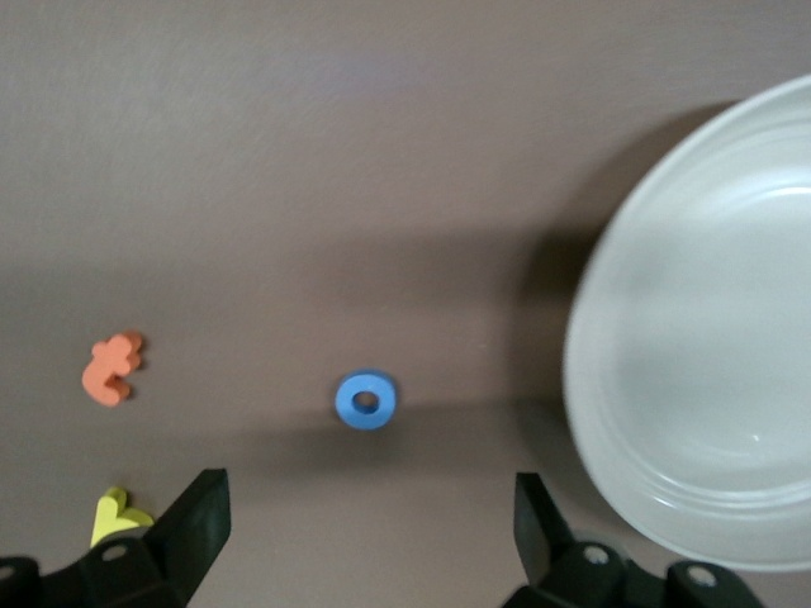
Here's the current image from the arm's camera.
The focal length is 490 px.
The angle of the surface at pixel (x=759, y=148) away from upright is 68 degrees.
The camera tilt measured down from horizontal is 76 degrees.
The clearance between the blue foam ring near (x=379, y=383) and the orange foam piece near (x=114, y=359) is 8 cm.
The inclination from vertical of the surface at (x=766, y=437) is 90 degrees.
